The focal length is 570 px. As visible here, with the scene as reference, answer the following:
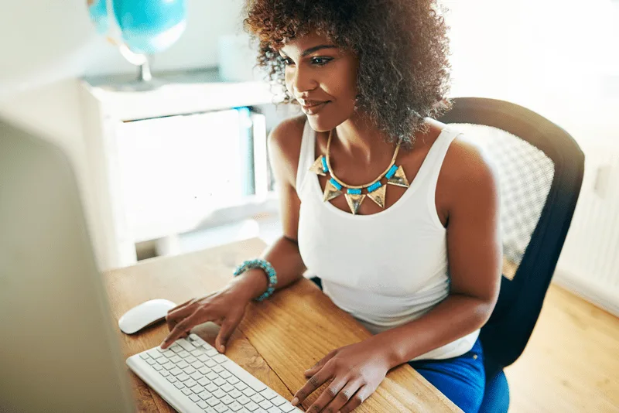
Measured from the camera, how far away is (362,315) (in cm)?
115

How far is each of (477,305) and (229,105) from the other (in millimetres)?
1329

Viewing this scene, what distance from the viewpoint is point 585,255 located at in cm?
232

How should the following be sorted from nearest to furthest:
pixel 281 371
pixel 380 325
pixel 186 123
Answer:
pixel 281 371 < pixel 380 325 < pixel 186 123

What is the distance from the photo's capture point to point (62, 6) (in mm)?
2010

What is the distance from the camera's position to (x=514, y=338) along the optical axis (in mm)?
1083

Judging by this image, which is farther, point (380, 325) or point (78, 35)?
point (78, 35)

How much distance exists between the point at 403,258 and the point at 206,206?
1.30 metres

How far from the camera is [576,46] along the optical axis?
2.28 metres

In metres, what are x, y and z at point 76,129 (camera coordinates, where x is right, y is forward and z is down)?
(-0.89, 2.18, -0.29)

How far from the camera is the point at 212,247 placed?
1292 millimetres

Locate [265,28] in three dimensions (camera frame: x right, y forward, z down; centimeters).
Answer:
(-8, 106, -33)

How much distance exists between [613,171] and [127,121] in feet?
5.82

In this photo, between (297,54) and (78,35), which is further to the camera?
(78,35)

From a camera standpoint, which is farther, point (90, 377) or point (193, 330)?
point (193, 330)

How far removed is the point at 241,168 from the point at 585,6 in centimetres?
148

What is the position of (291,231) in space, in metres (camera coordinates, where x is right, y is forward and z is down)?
(-0.04, 1.26, 0.06)

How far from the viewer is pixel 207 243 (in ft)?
7.86

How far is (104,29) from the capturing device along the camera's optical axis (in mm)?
1990

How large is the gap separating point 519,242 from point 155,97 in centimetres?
134

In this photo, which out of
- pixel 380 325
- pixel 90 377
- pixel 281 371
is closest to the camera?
pixel 90 377

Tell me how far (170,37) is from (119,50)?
0.41 metres

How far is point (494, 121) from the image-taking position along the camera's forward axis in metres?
1.10
